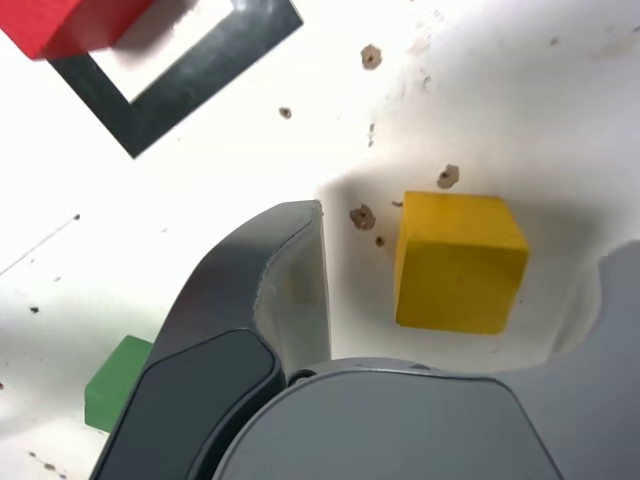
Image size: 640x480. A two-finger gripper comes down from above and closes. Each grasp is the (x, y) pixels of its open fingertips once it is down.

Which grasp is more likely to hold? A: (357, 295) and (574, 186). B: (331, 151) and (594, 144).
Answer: A

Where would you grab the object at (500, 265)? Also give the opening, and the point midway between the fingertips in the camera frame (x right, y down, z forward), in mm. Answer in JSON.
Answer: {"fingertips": [[370, 236], [528, 251]], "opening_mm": 59, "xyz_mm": [50, 1, 149]}

